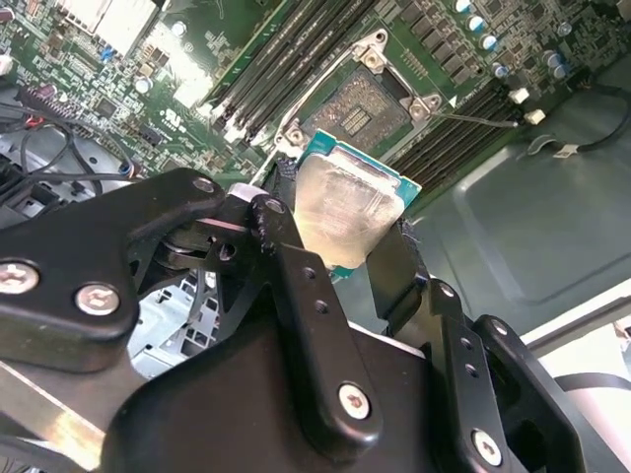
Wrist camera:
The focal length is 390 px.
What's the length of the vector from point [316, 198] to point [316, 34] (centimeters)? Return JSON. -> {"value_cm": 14.6}
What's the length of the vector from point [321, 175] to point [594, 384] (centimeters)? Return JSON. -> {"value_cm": 31.5}
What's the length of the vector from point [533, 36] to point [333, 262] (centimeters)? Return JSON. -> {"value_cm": 20.1}
